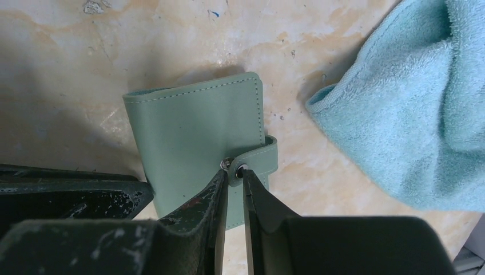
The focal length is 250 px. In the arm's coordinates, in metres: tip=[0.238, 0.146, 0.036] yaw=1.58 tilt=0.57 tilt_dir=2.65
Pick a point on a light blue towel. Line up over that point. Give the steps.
Light blue towel: at (400, 114)
Where the gripper would land: (234, 170)
Error right in the picture ≈ 0.130 m
Error up in the picture ≈ 0.025 m
Picture right, in the arm's axes = (cos(yaw), sin(yaw)) = (cos(1.58), sin(1.58)) = (-0.009, 1.000)
Picture up, in the arm's axes = (-sin(yaw), cos(yaw)) = (-1.000, -0.009)
Move = error right * picture right + error up * picture up = 0.130 * (-0.009, 1.000) + 0.025 * (-1.000, -0.009) = (-0.026, 0.130) m
Target = tip + move = (0.238, 0.146) + (-0.026, 0.130) = (0.212, 0.276) m
Distance to move = sqrt((-0.026)^2 + 0.130^2) = 0.133 m
Already lined up (within 0.02 m)? 0.133 >= 0.02, so no
